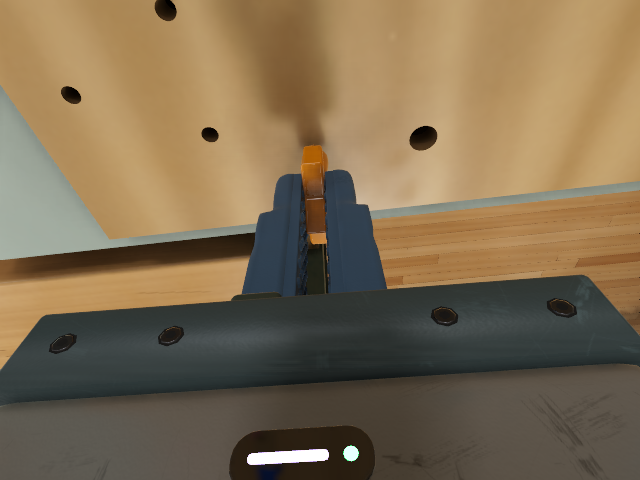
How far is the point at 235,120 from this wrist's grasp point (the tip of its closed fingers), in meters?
0.048

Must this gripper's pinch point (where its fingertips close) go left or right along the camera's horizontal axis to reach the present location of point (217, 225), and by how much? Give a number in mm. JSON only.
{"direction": "left", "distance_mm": 54}

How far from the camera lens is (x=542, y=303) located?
0.234 ft

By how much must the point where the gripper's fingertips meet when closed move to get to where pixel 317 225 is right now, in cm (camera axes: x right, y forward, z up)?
(0.1, -1.8, -1.4)

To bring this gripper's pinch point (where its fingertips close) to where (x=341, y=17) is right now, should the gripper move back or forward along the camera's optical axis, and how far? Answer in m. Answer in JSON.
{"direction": "back", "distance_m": 0.020}

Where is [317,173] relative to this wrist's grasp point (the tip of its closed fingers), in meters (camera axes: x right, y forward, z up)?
(0.001, -0.021, 0.005)

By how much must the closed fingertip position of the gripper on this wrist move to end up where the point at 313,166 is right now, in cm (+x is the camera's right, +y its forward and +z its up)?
(-0.1, -2.3, 0.7)

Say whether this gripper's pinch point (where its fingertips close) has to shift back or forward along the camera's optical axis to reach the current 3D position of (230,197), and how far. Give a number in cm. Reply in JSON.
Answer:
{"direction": "forward", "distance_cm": 3.7}

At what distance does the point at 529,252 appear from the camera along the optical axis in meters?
1.560

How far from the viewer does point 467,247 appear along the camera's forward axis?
5.013ft

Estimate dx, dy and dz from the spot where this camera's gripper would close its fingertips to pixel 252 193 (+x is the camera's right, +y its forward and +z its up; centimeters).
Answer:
(-3.2, 3.5, 0.4)

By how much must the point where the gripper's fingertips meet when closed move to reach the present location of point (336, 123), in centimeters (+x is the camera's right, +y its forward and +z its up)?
(0.9, 1.0, 3.2)

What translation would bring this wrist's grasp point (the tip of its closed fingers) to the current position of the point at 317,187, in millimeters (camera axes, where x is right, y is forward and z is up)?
(1, -17, 0)

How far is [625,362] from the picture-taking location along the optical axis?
6.3 centimetres

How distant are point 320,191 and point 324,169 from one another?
2.3 centimetres

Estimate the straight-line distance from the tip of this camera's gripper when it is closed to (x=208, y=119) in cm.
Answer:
5.7

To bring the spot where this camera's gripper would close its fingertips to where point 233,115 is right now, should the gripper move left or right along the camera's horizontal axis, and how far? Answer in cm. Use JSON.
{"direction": "left", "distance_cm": 3.5}

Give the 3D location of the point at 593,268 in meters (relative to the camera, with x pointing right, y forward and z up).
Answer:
(1.145, 1.642, -0.119)

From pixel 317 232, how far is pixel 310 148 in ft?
0.128
